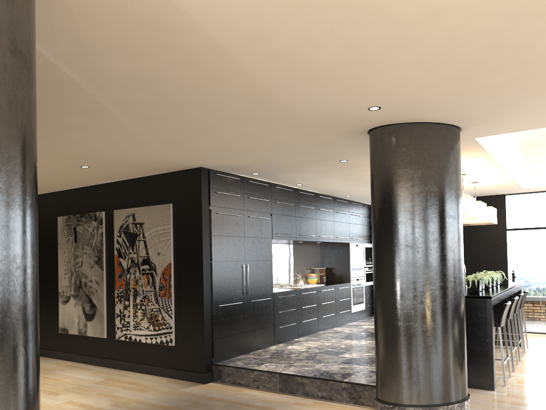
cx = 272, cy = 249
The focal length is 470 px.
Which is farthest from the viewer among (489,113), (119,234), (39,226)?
(39,226)

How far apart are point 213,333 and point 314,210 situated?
332cm

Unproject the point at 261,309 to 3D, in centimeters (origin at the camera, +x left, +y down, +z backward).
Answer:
(17, 88, -695)

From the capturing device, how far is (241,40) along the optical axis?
2.56 metres

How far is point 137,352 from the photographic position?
6.60 m

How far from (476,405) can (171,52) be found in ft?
14.3

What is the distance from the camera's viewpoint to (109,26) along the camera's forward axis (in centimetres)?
239

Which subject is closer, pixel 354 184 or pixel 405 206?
pixel 405 206

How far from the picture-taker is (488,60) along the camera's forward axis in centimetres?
290

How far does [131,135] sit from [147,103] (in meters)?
0.98

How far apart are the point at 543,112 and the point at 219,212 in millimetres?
3788

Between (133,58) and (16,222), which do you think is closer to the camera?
(16,222)

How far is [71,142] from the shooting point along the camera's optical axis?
15.3 ft

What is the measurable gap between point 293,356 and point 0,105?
5.47m

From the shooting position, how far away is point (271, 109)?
375 cm

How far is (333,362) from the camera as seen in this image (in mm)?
5945

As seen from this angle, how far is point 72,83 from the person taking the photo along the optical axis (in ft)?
10.3

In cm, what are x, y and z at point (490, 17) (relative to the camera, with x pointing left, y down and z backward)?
(-110, -117, -238)

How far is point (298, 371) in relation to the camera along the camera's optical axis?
5.51m

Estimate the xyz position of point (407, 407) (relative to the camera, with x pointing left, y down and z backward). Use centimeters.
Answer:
(-119, 139, -417)

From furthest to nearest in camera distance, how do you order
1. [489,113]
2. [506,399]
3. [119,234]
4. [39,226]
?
1. [39,226]
2. [119,234]
3. [506,399]
4. [489,113]

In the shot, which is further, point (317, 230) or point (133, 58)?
point (317, 230)

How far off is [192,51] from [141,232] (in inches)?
164
